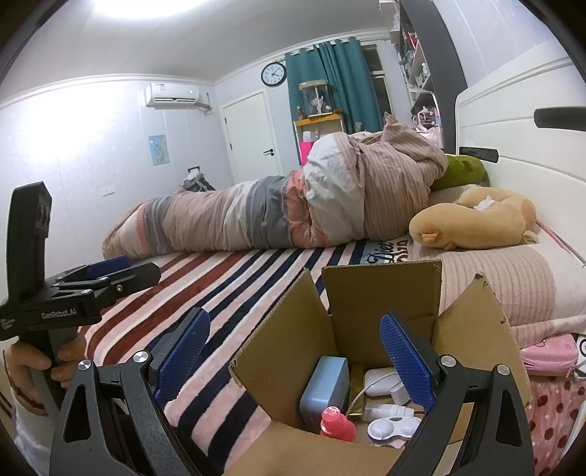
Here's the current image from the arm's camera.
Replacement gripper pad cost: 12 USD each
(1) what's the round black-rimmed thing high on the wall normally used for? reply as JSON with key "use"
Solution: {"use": "telling the time"}
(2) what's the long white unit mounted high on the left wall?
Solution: It's a wall-mounted air conditioner.
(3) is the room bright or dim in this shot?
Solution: The room is brightly lit.
(4) Work out which of the open cardboard box located at (381, 293) and the grey-blue case located at (324, 388) is closer to the camera.
Solution: the grey-blue case
(5) Depth to the spot at (288, 388), please.
Solution: 17.9 centimetres
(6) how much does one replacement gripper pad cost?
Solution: One replacement gripper pad costs 12 USD.
(7) Which one is closer to the lens, the spot at (453, 188) or the white charger located at (381, 377), in this image?
Solution: the white charger located at (381, 377)
